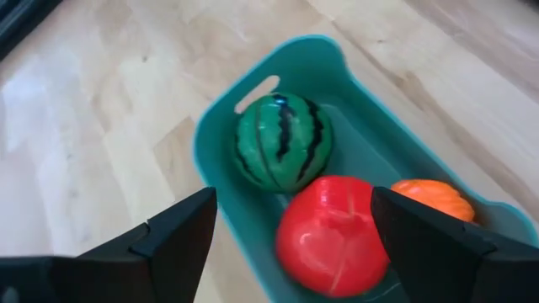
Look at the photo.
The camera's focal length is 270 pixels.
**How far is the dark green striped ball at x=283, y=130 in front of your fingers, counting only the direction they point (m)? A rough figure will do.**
0.04

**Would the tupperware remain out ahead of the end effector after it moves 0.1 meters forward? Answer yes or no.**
no

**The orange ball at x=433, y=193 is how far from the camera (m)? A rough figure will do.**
0.12

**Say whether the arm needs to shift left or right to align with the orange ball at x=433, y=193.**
right

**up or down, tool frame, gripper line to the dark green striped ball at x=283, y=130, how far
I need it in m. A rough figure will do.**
up by 0.02

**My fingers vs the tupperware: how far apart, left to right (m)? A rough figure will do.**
right by 0.06

